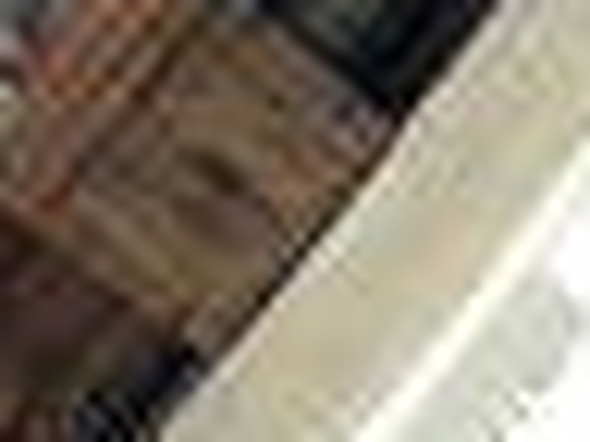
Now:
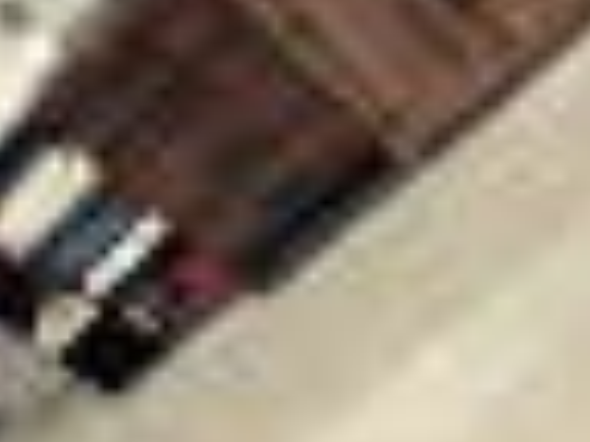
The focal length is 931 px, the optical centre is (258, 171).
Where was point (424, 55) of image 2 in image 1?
[204, 248]
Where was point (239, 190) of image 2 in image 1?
[51, 404]
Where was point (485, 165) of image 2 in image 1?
[279, 345]
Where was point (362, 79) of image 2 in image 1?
[151, 279]
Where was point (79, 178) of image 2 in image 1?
out of view
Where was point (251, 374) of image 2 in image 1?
out of view
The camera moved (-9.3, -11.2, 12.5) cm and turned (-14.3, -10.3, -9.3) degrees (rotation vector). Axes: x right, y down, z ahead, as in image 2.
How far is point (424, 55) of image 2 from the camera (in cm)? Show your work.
Same point in image 1: (204, 248)
Lens distortion: small
Corrected for the turn = (204, 248) rotated by (14.3, 10.3, 9.3) degrees = (380, 18)
Parallax in x = 380 - 424 = -44 px
Pixels from centre = 380 - 258 = 122 px
Depth = (focal length * move right - pixels from centre * move ahead) / parallax = (931 * (-9.3) - 122 * 12.5) / (-44) = (-8658.3 - 1525) / (-44) = -10183.3 / (-44) = 231.4 cm
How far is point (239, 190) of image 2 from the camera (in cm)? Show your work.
Same point in image 1: (51, 404)
Lens distortion: too large to triangulate
Depth by eye: about 256.6 cm
